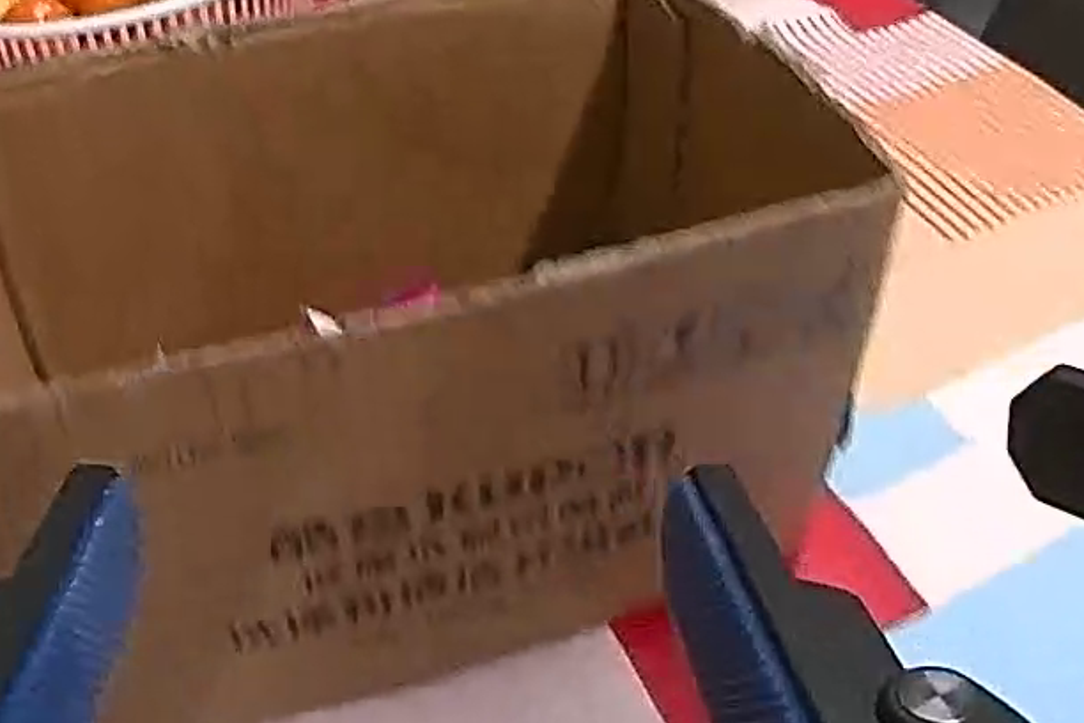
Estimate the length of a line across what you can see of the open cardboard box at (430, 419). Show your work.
True size ≈ 20.2 cm
Edge pixels: (334, 8), (487, 660)
Size in pixels = √((487 − 334)² + (660 − 8)²) = 670 px
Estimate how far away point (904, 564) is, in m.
0.320
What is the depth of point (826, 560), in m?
0.326
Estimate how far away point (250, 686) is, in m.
0.276
